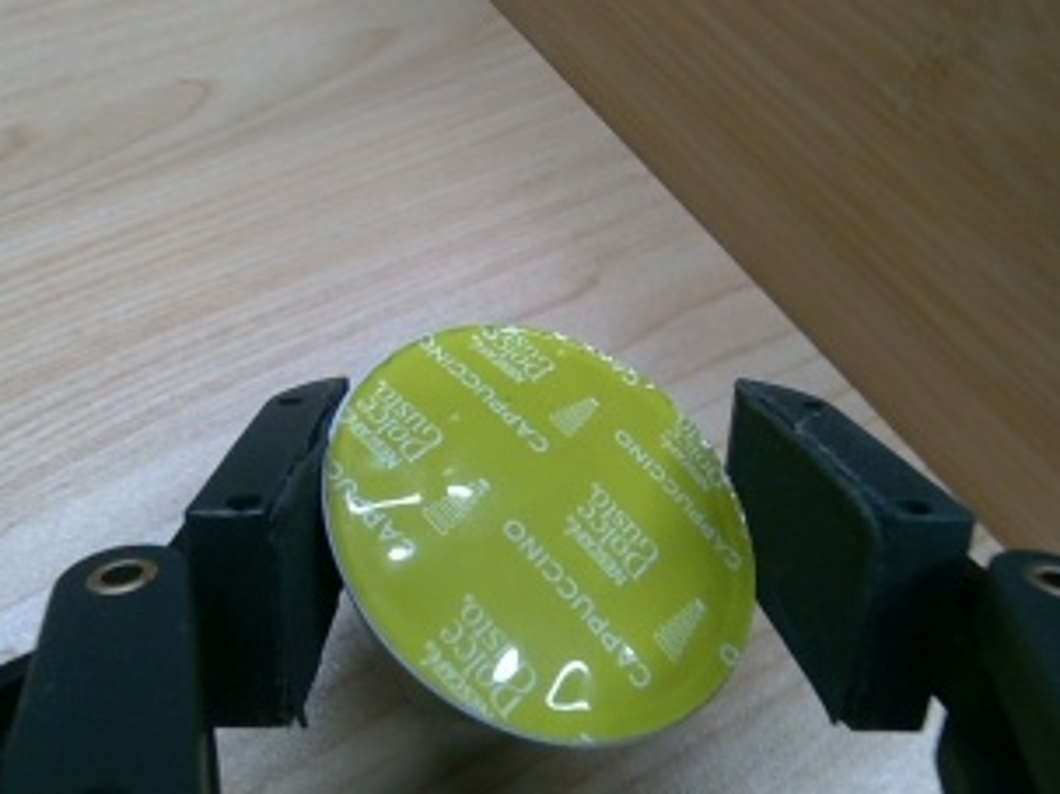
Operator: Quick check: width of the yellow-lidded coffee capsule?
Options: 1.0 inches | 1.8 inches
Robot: 1.8 inches
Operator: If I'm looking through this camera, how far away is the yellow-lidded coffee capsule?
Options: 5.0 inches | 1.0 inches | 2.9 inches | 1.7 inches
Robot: 2.9 inches
